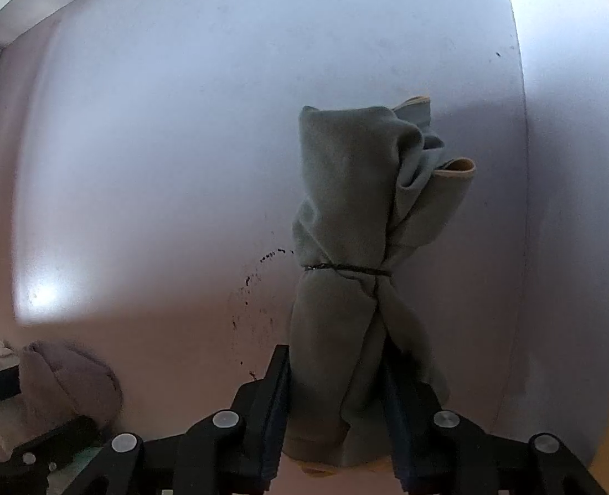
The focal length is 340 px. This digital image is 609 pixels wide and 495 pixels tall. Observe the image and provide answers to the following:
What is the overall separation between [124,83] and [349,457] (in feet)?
0.71

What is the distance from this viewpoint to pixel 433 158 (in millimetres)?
84

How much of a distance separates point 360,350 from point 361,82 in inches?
4.35

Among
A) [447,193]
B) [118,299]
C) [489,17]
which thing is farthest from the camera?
[118,299]

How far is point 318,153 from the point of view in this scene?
89 millimetres

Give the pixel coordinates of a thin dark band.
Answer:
(342, 267)

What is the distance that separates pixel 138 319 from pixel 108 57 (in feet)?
0.54

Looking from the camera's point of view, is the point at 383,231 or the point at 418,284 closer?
the point at 383,231

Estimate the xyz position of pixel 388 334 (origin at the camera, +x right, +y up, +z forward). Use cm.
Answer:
(2.4, -2.6, 9.6)

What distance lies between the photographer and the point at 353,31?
0.443 ft

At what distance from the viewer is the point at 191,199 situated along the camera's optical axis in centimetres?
15.5

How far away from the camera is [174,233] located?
0.16 meters

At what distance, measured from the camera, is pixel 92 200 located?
0.563ft

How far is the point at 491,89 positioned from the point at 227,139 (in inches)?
4.79

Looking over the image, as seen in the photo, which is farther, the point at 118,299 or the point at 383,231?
the point at 118,299

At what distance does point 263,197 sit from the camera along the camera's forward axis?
0.15 meters

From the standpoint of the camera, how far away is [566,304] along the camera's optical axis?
88 millimetres

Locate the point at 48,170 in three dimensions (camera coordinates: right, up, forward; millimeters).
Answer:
(-177, 53, 182)
